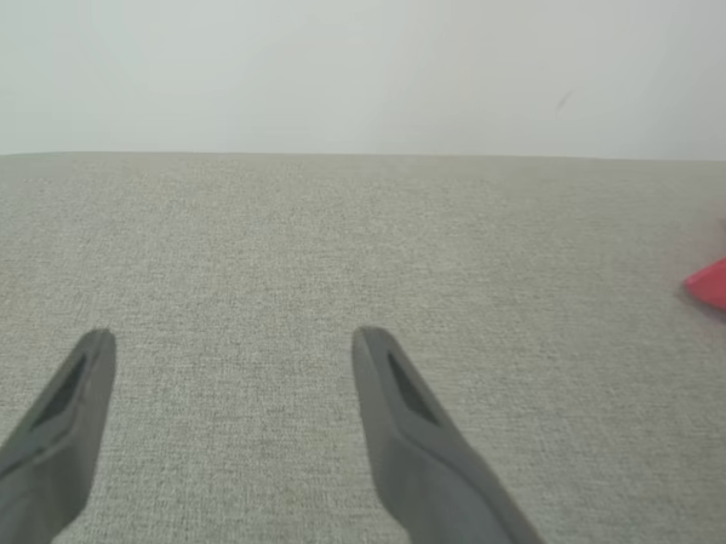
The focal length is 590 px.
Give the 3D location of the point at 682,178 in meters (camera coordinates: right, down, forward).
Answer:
(0.218, -0.063, 0.471)

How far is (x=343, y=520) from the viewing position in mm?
192

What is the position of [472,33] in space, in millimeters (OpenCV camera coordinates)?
(97, -223, 607)

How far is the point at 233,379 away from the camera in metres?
0.232

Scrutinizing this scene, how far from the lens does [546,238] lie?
1.161ft

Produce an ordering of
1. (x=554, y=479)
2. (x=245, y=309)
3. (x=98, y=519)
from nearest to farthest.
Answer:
1. (x=98, y=519)
2. (x=554, y=479)
3. (x=245, y=309)

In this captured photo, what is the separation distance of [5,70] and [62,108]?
0.065 meters

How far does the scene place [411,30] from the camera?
597mm

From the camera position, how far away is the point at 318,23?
578 millimetres

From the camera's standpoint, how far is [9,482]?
66 millimetres

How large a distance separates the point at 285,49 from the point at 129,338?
41.9 centimetres

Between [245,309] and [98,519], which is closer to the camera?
[98,519]

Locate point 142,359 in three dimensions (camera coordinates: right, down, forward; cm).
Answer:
(-9.3, 3.7, 23.6)

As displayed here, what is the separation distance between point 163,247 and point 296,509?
17.3 centimetres

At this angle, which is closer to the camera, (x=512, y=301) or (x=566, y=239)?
(x=512, y=301)

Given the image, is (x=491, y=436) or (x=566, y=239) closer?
(x=491, y=436)

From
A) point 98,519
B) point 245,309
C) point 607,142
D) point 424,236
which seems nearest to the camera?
point 98,519

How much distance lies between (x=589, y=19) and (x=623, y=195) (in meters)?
0.273

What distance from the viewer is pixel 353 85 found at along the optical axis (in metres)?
0.612

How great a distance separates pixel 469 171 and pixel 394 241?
0.134m

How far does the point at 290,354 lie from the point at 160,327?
6.1 centimetres

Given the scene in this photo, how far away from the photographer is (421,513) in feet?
0.268

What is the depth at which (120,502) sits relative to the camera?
18.3cm
